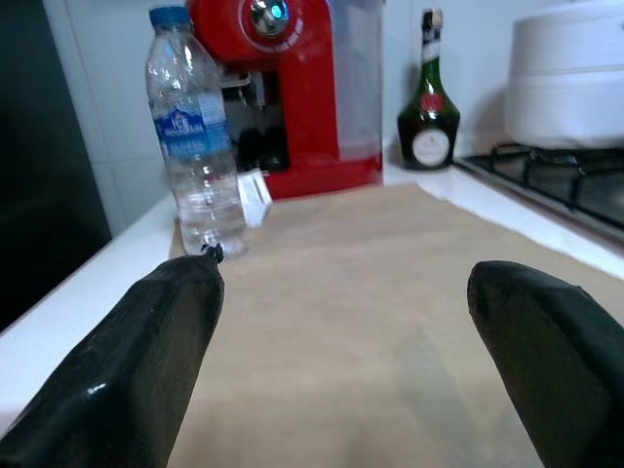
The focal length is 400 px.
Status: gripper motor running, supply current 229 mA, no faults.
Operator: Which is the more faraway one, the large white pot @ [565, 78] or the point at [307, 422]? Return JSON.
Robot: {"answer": "large white pot @ [565, 78]"}
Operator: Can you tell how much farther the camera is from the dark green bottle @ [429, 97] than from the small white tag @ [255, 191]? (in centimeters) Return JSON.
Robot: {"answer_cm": 13.3}
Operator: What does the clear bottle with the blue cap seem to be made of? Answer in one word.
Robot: Plastic
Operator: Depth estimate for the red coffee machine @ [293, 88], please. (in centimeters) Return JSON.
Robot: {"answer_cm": 47.6}
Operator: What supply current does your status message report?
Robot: The reported supply current is 229 mA.
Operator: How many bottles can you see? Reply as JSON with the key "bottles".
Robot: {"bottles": 2}
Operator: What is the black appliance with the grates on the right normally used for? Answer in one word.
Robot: Cooking
